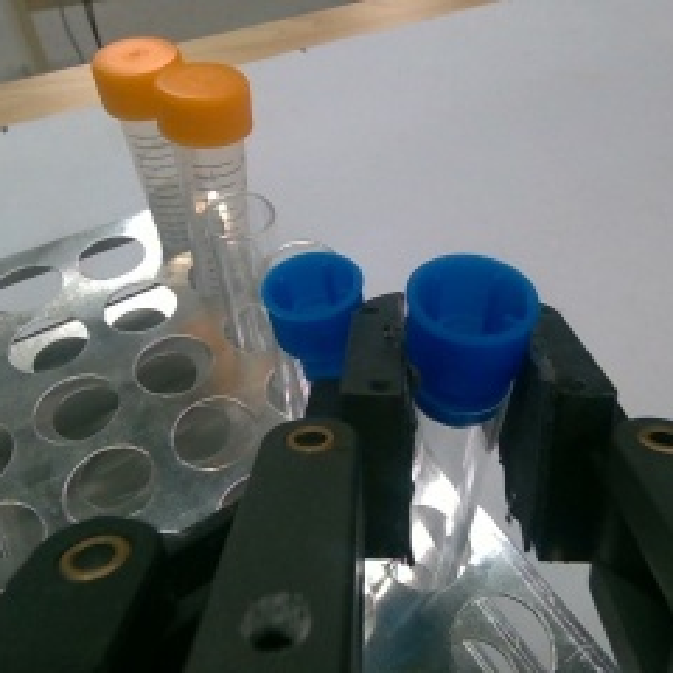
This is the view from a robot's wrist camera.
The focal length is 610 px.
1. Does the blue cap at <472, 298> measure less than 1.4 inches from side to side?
Yes.
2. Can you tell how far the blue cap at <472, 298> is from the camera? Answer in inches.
It's about 3.8 inches away.
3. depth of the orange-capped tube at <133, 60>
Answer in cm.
Approximately 14.1 centimetres.
